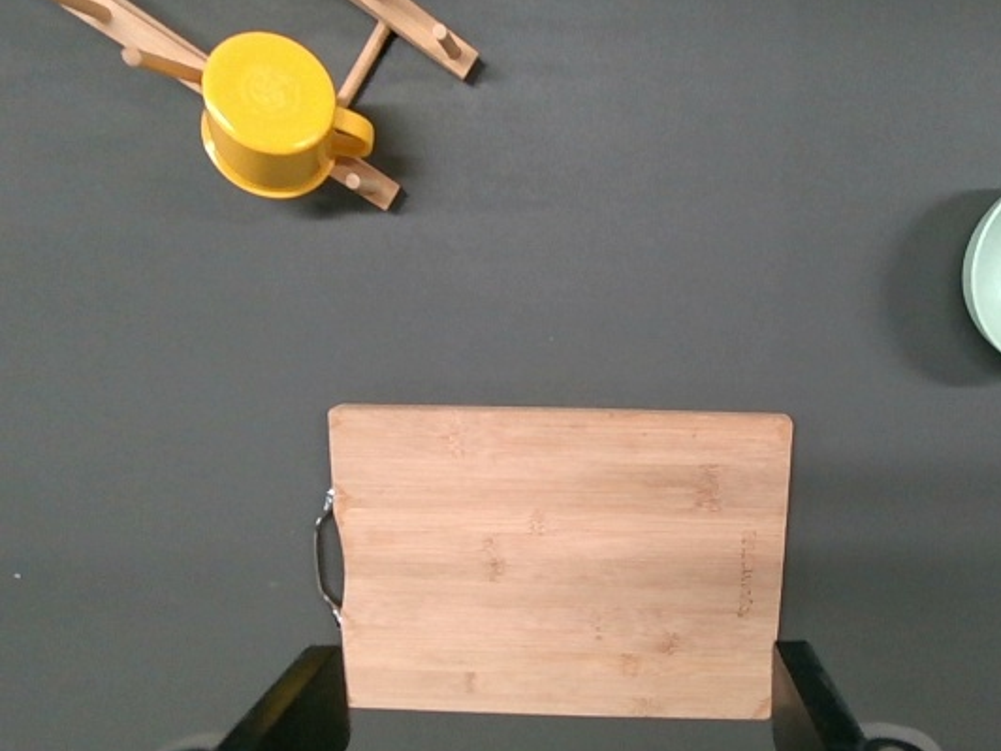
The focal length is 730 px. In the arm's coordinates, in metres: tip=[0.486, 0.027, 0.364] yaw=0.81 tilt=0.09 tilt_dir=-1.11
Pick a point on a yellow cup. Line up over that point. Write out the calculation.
Yellow cup: at (273, 123)
Going straight down, the gripper lands at: (608, 417)
Error right in the picture ≈ -0.174 m
Error up in the picture ≈ 0.182 m
Picture right, in the arm's axes = (cos(yaw), sin(yaw)) = (cos(0.81), sin(0.81)) = (0.689, 0.724)
Picture up, in the arm's axes = (-sin(yaw), cos(yaw)) = (-0.724, 0.689)
Move = error right × picture right + error up × picture up = -0.174 × (0.689, 0.724) + 0.182 × (-0.724, 0.689) = (-0.252, -0.001) m
Goal = tip + move = (0.486, 0.027) + (-0.252, -0.001) = (0.234, 0.026) m
Distance to move = √((-0.252)² + (-0.001)²) = 0.252 m
Lined up before the move (within 0.02 m)? 0.252 ≥ 0.02, so no
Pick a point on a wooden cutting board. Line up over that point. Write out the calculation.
Wooden cutting board: at (550, 561)
Going straight down, the gripper lands at: (608, 417)
Error right in the picture ≈ -0.045 m
Error up in the picture ≈ -0.108 m
Picture right, in the arm's axes = (cos(yaw), sin(yaw)) = (cos(0.81), sin(0.81)) = (0.689, 0.724)
Picture up, in the arm's axes = (-sin(yaw), cos(yaw)) = (-0.724, 0.689)
Move = error right × picture right + error up × picture up = -0.045 × (0.689, 0.724) + (-0.108) × (-0.724, 0.689) = (0.047, -0.107) m
Goal = tip + move = (0.486, 0.027) + (0.047, -0.107) = (0.533, -0.080) m
Distance to move = √(0.047² + (-0.107)²) = 0.117 m
Lined up before the move (within 0.02 m)? 0.117 ≥ 0.02, so no
